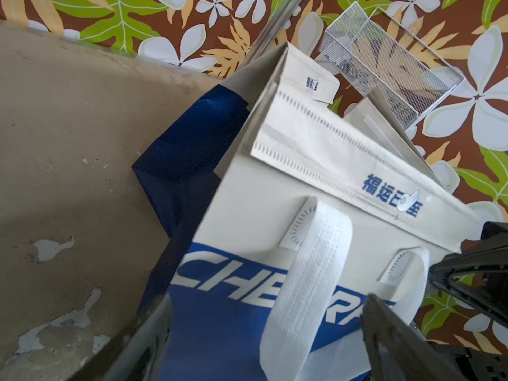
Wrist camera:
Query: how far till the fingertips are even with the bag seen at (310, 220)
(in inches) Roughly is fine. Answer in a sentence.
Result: Ignoring sideways offset, the bag seen at (310, 220) is ahead of the fingertips along the approach axis by 1 inch.
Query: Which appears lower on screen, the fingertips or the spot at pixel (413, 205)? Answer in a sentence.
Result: In the camera image, the fingertips appear lower than the spot at pixel (413, 205).
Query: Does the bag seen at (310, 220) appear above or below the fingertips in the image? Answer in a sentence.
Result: The bag seen at (310, 220) appears above the fingertips in the image.
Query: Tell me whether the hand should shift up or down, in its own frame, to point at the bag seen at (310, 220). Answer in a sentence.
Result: To aim directly at the bag seen at (310, 220), the end effector must shift, in its own frame, up.
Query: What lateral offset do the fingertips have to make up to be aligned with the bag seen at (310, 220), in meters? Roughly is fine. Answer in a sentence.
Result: The off-center distance of the bag seen at (310, 220) from the gripper centerline is 0.02 meters to the right.
